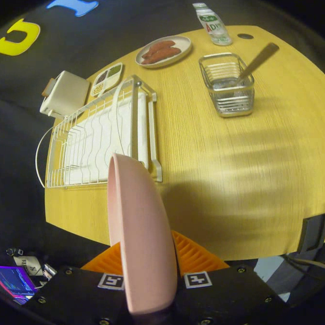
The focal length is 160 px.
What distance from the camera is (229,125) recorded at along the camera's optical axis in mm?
265

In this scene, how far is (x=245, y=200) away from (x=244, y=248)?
0.313 feet

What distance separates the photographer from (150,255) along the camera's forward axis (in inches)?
2.68

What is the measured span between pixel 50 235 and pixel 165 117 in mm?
971

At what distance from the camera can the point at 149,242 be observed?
73 mm

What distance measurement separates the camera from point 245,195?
22.3cm

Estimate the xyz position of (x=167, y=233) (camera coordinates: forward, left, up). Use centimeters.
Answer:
(8.6, -0.3, -4.8)

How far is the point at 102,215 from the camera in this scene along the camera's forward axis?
1.197 feet

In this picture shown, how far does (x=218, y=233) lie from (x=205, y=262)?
0.17 metres

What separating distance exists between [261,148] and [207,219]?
16.4 cm

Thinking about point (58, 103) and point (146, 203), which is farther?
point (58, 103)

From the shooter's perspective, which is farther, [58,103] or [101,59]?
[101,59]

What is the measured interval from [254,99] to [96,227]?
508 mm

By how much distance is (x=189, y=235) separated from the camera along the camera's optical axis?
0.25m

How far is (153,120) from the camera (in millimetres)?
339

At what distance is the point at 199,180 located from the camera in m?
0.27

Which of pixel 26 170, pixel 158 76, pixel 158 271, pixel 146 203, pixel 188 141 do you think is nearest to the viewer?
pixel 158 271

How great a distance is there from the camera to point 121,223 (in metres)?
0.08

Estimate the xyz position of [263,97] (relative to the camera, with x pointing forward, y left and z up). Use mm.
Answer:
(239, -199, 150)

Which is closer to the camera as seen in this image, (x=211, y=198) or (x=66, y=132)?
(x=211, y=198)

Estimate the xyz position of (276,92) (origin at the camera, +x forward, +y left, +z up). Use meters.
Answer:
(0.224, -0.229, 0.165)

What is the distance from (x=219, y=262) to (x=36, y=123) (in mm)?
1167

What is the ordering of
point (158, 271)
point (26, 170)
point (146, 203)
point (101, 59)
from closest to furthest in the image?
point (158, 271) → point (146, 203) → point (101, 59) → point (26, 170)
